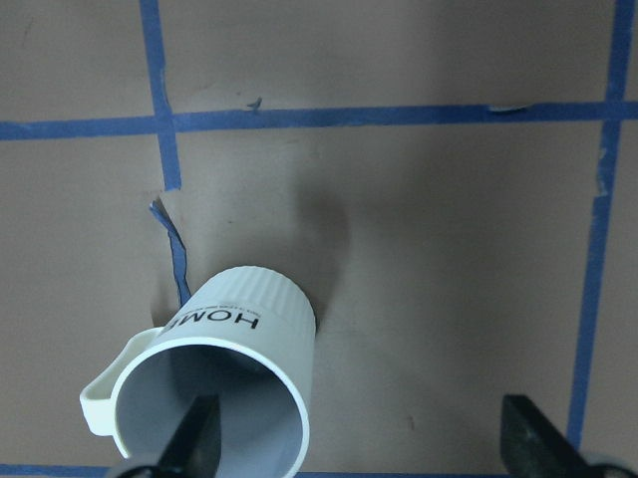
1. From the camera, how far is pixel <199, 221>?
Somewhere near 0.270 meters.
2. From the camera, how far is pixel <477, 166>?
Somewhere near 0.253 meters.
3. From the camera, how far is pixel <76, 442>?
Somewhere near 0.319 meters.
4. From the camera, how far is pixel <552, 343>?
Somewhere near 0.279 meters.
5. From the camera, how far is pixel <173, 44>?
Somewhere near 0.244 meters.
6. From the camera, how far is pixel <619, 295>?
Somewhere near 0.269 meters.
